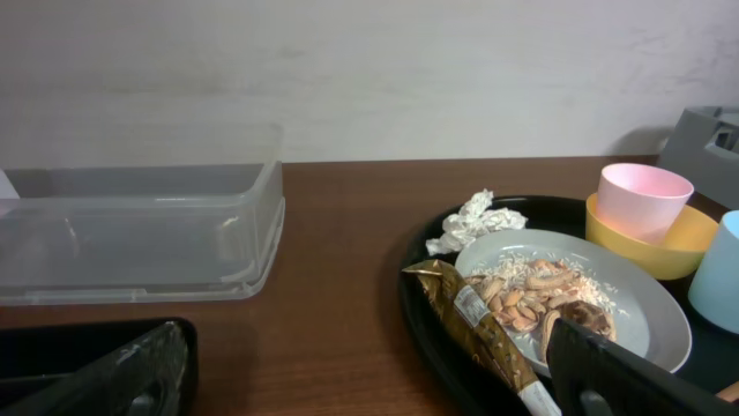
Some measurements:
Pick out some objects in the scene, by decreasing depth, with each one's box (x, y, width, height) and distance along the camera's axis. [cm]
- crumpled white tissue: [426, 190, 102, 65]; 41.8 cm
- yellow bowl: [587, 194, 131, 86]; 38.3 cm
- pink cup: [597, 163, 97, 81]; 35.0 cm
- peanut: [525, 272, 50, 18]; 34.9 cm
- peanut: [482, 278, 23, 25]; 33.8 cm
- peanut: [547, 294, 29, 15]; 32.4 cm
- gray plate: [455, 230, 237, 147]; 31.2 cm
- brown snack wrapper: [403, 260, 135, 134]; 29.7 cm
- clear plastic container: [0, 125, 284, 180]; 29.4 cm
- black round tray: [398, 195, 341, 220]; 29.2 cm

